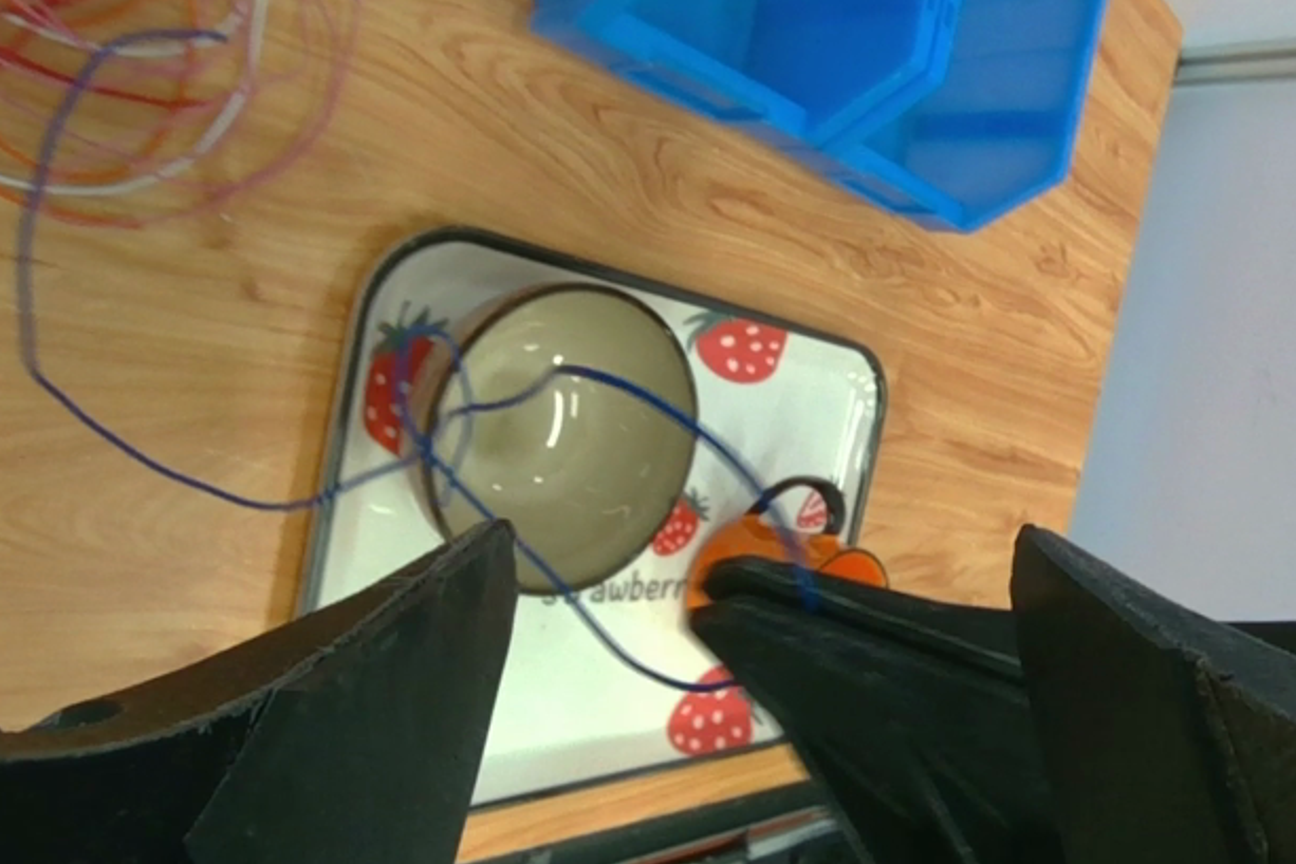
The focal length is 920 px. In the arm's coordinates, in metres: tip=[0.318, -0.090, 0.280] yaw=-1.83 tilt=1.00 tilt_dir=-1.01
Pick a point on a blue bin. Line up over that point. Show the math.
Blue bin: at (770, 17)
Going straight down, the gripper lands at: (226, 363)
Gap right in the picture ≈ 0.266 m
Gap up in the picture ≈ 0.159 m
Picture right, in the arm's axes = (cos(yaw), sin(yaw)) = (cos(-1.83), sin(-1.83)) = (-0.256, -0.967)
Picture up, in the arm's axes = (-sin(yaw), cos(yaw)) = (0.967, -0.256)
Move = gap right × picture right + gap up × picture up = 0.266 × (-0.256, -0.967) + 0.159 × (0.967, -0.256) = (0.086, -0.298) m
New position = tip + move = (0.318, -0.090) + (0.086, -0.298) = (0.404, -0.388) m
Length of the move = √(0.086² + (-0.298)²) = 0.310 m
Already lined up (within 0.02 m)? 0.310 ≥ 0.02, so no
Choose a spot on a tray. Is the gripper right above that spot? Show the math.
Tray: at (588, 725)
Going straight down, the gripper lands at: (226, 363)
Gap right in the picture ≈ 0.155 m
Gap up in the picture ≈ -0.212 m
Picture right, in the arm's axes = (cos(yaw), sin(yaw)) = (cos(-1.83), sin(-1.83)) = (-0.256, -0.967)
Picture up, in the arm's axes = (-sin(yaw), cos(yaw)) = (0.967, -0.256)
Move = gap right × picture right + gap up × picture up = 0.155 × (-0.256, -0.967) + (-0.212) × (0.967, -0.256) = (-0.245, -0.096) m
New position = tip + move = (0.318, -0.090) + (-0.245, -0.096) = (0.073, -0.186) m
Length of the move = √((-0.245)² + (-0.096)²) = 0.263 m
Lined up (within 0.02 m)? 0.263 ≥ 0.02, so no
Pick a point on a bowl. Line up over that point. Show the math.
Bowl: at (569, 461)
Going straight down, the gripper lands at: (226, 363)
Gap right in the picture ≈ 0.131 m
Gap up in the picture ≈ -0.056 m
Picture right, in the arm's axes = (cos(yaw), sin(yaw)) = (cos(-1.83), sin(-1.83)) = (-0.256, -0.967)
Picture up, in the arm's axes = (-sin(yaw), cos(yaw)) = (0.967, -0.256)
Move = gap right × picture right + gap up × picture up = 0.131 × (-0.256, -0.967) + (-0.056) × (0.967, -0.256) = (-0.088, -0.112) m
New position = tip + move = (0.318, -0.090) + (-0.088, -0.112) = (0.230, -0.202) m
Length of the move = √((-0.088)² + (-0.112)²) = 0.142 m
Already lined up (within 0.02 m)? 0.142 ≥ 0.02, so no
